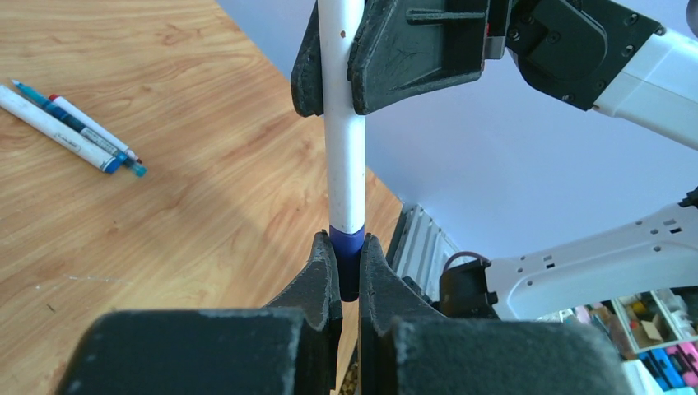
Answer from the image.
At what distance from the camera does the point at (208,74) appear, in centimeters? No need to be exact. 48
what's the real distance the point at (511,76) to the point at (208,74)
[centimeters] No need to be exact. 46
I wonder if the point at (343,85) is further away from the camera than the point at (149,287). Nope
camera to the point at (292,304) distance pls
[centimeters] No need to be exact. 8
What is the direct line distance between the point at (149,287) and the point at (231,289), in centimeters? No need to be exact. 7
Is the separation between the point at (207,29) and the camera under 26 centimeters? Nope
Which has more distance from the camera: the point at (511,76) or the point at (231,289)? point at (511,76)
